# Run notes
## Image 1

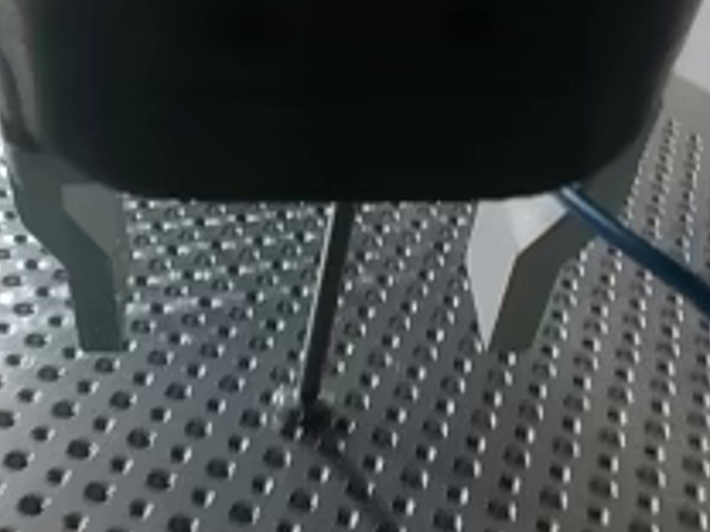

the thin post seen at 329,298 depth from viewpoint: 33 cm
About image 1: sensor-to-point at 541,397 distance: 39 cm
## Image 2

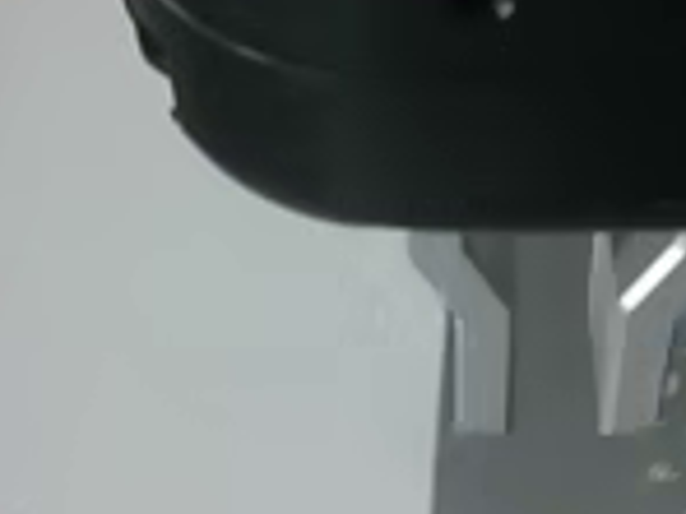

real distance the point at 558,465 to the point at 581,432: 1 cm
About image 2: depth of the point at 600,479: 29 cm
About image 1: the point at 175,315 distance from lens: 39 cm
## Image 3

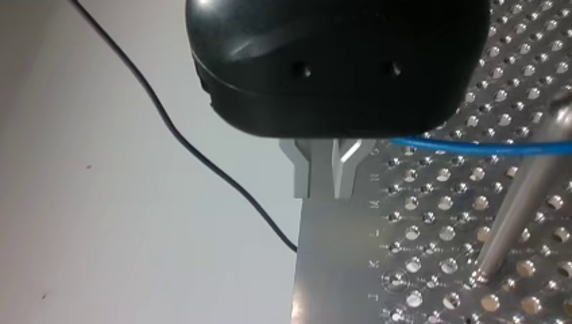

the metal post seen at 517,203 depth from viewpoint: 15 cm
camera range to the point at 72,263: 114 cm
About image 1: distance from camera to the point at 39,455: 31 cm
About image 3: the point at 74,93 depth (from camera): 147 cm
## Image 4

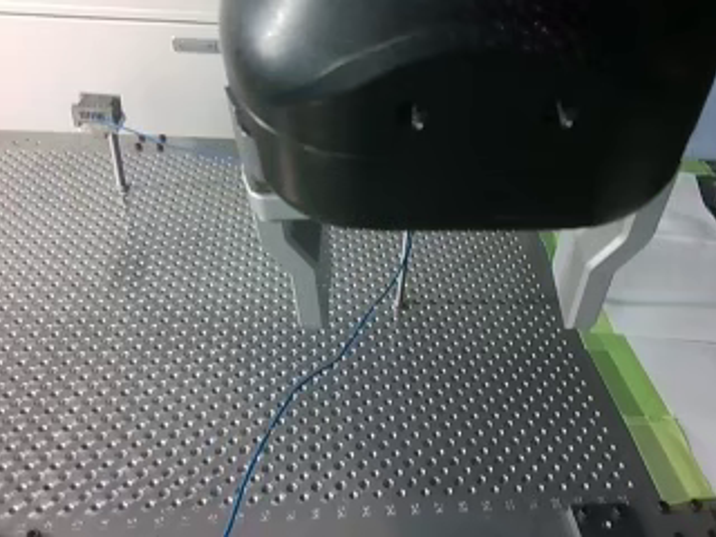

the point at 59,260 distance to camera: 78 cm
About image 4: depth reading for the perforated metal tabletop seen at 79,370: 65 cm
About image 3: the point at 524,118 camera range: 27 cm
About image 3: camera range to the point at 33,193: 130 cm
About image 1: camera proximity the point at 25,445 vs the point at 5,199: the point at 25,445
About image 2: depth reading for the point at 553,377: 30 cm
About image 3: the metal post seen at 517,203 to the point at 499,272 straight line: 10 cm
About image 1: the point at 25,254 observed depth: 41 cm
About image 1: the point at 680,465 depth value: 37 cm
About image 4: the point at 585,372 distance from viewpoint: 68 cm
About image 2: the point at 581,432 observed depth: 29 cm
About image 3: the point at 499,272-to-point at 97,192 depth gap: 100 cm
